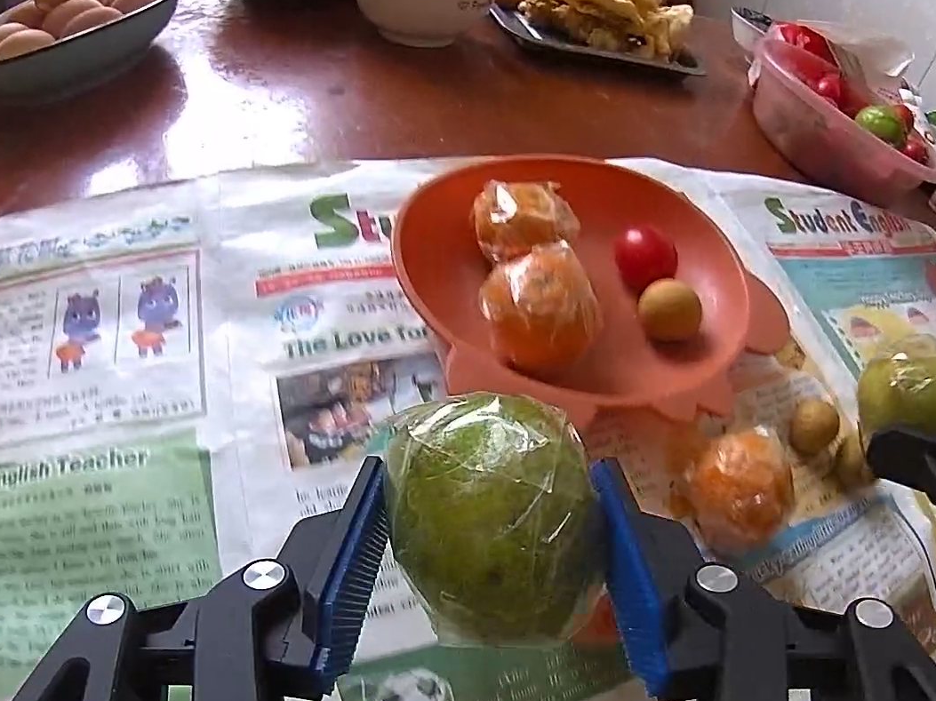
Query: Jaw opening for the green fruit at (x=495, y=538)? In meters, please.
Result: Maybe 0.039 meters.
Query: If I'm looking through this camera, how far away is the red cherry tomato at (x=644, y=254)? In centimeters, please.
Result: I'd estimate 22.6 centimeters.
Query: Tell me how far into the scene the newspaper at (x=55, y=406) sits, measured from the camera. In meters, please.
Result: The newspaper at (x=55, y=406) sits about 0.149 meters away.
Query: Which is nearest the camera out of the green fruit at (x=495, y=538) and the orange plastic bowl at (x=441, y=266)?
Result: That would be the green fruit.
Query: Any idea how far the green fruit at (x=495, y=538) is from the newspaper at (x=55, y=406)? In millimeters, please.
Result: Around 166 millimeters, point to point.
